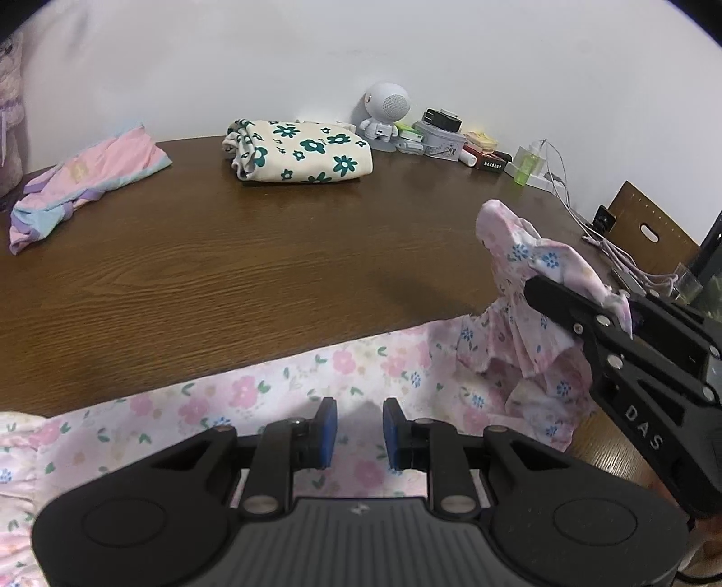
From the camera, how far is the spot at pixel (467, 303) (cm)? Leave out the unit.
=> 29
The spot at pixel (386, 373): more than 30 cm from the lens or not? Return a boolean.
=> False
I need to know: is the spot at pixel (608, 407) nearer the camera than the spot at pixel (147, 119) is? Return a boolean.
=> True
